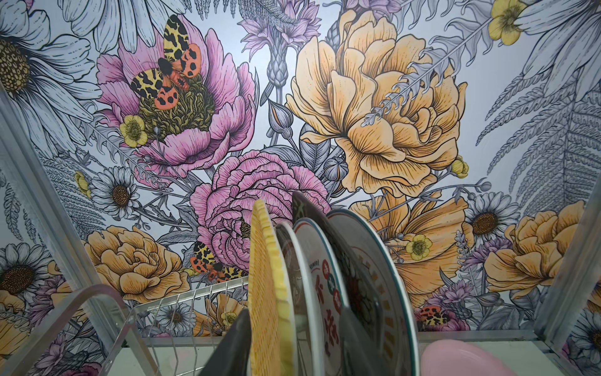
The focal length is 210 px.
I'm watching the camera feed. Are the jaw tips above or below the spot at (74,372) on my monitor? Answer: Above
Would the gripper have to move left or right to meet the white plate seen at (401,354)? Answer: Right
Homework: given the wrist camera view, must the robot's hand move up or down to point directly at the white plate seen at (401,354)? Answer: Down
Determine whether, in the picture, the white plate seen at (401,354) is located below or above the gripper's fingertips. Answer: Below
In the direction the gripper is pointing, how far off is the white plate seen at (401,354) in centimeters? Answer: Approximately 2.1 cm
